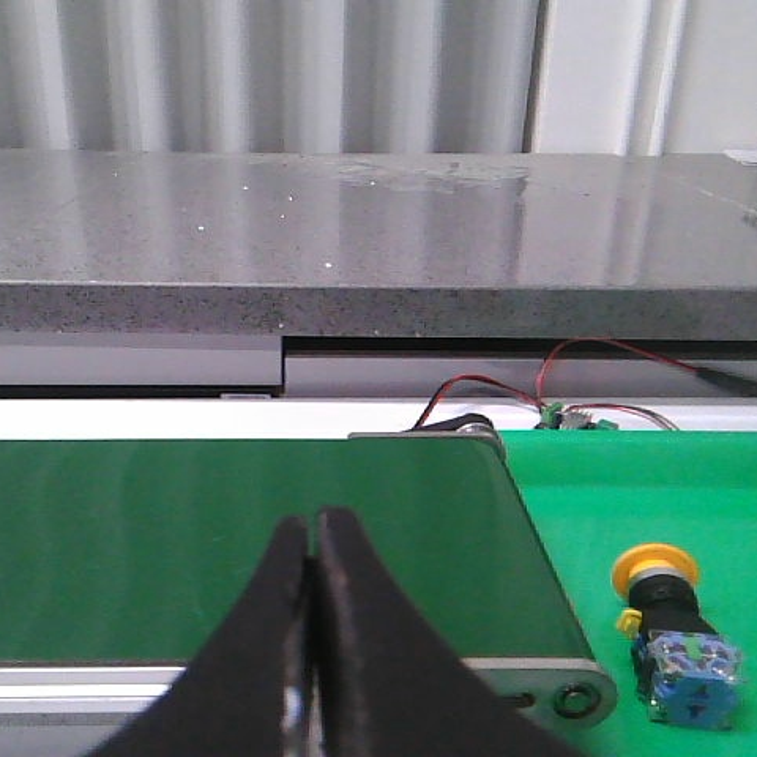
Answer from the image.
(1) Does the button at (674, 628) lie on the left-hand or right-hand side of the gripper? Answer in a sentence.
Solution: Measured against the claw, the button at (674, 628) lies right.
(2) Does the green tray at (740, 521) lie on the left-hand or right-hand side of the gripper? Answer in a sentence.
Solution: Measured against the claw, the green tray at (740, 521) lies right.
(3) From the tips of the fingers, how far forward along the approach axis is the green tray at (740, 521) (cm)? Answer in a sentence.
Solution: Moving straight along its axis, the tool tip reaches the level of the green tray at (740, 521) after 28.8 cm.
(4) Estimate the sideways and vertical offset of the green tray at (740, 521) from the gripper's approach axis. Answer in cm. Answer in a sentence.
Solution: Aligning the claw with the green tray at (740, 521) in gripper coordinates takes 24.0 cm right and 17.1 cm down.
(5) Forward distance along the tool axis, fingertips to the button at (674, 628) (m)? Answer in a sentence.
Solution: Moving straight along its axis, the tool tip reaches the level of the button at (674, 628) after 0.173 m.
